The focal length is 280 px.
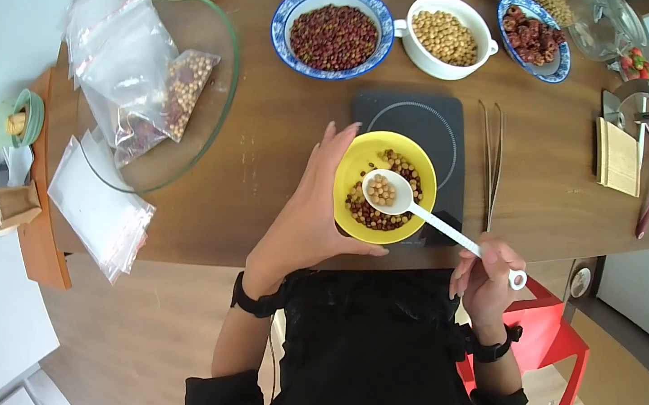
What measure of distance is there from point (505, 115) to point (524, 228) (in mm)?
162

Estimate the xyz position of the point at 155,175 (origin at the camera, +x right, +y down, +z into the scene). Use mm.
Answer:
(-240, -42, 344)

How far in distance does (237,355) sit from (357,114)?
348mm

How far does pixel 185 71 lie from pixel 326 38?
0.184 meters

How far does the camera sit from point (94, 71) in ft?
0.821

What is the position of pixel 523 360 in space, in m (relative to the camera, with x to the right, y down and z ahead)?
(0.747, 0.562, 0.698)

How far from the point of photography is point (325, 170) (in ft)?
0.857

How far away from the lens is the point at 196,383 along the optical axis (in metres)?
0.292

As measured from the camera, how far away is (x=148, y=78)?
0.945 ft

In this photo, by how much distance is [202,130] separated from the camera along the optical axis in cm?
33.9

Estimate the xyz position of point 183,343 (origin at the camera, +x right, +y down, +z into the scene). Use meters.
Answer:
(-0.708, 0.707, 1.141)

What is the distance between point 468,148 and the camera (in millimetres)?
346

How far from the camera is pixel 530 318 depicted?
2.131ft

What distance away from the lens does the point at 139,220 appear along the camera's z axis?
35.3cm

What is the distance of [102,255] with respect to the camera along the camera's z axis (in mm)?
344

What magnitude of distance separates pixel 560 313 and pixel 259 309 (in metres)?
1.009
